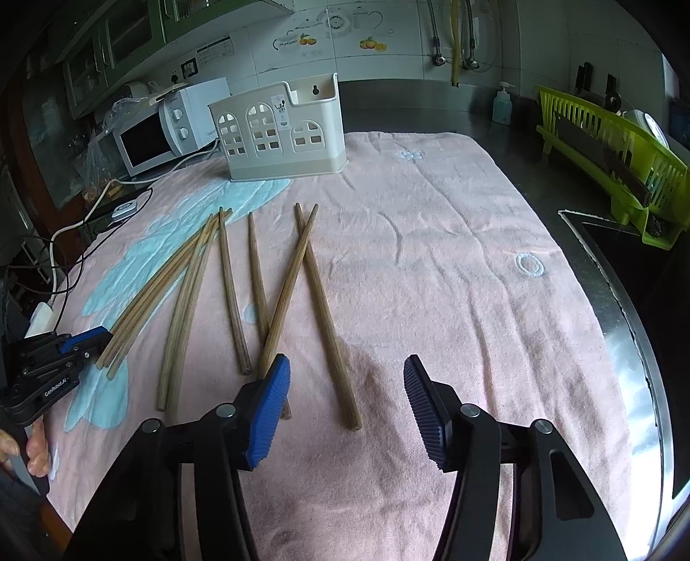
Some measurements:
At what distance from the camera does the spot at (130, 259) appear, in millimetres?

Around 282mm

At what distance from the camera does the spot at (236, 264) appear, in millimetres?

Around 234mm

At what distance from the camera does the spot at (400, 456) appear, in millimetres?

Around 114mm

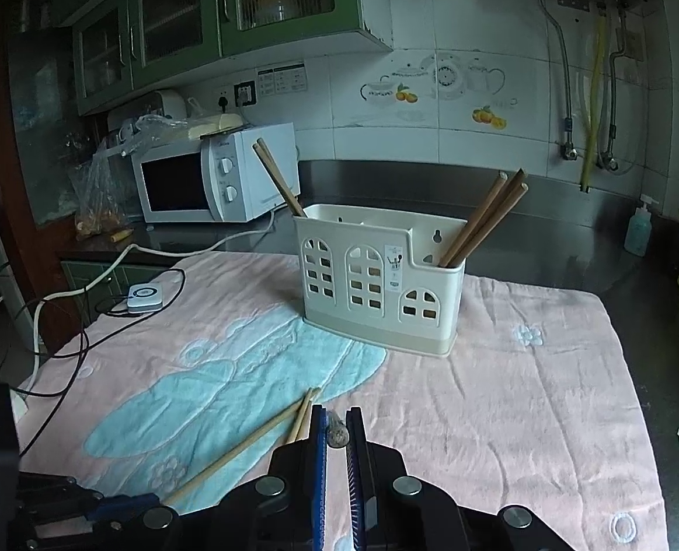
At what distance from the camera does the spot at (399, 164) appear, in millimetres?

Around 1061mm

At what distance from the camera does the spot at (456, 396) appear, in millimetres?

Around 331mm

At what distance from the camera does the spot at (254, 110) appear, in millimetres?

Around 1147mm

